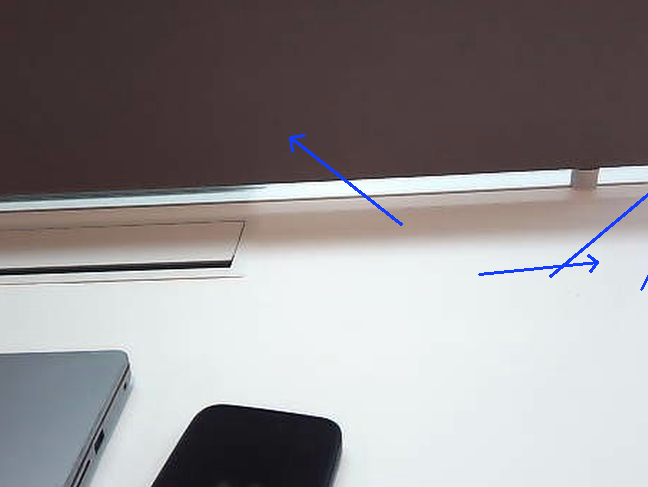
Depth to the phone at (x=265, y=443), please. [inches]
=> about 12.7 inches
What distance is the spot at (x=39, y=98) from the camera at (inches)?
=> about 23.0 inches
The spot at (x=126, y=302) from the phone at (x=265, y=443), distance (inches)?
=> about 8.0 inches
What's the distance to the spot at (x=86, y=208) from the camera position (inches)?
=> about 25.8 inches
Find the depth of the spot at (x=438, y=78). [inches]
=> about 22.5 inches
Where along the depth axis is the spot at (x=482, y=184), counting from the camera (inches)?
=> about 25.7 inches
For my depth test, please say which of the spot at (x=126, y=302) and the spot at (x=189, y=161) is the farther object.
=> the spot at (x=189, y=161)
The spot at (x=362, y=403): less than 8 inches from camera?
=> no
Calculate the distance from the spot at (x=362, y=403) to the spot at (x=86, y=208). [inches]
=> about 16.2 inches
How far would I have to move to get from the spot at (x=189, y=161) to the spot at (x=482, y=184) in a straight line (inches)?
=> about 11.3 inches
